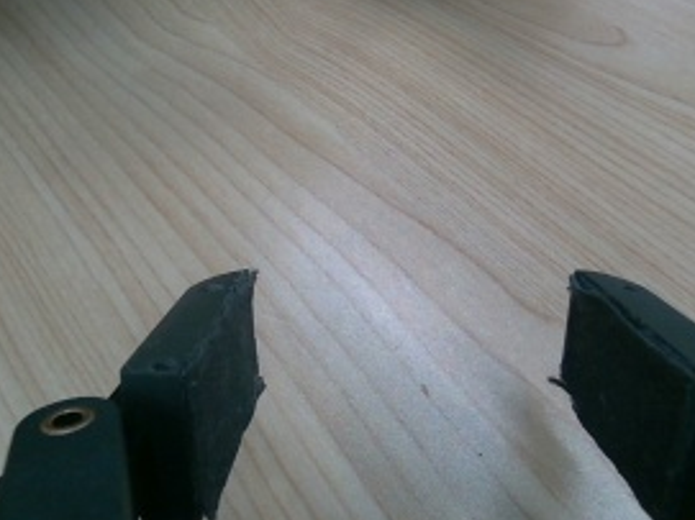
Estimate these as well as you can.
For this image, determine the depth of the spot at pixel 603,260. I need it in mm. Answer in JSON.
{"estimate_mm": 137}

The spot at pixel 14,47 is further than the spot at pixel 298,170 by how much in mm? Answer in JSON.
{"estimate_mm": 44}

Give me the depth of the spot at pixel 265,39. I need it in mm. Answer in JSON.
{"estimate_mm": 194}

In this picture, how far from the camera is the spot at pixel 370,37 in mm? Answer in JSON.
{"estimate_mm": 189}

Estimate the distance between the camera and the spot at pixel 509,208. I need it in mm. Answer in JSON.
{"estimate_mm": 148}

